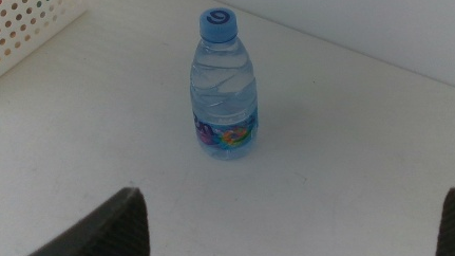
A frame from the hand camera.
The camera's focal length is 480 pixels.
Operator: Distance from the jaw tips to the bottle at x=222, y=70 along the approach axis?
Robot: 30.5 centimeters
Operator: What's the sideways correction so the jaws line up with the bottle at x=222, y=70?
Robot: left by 4.7 centimeters
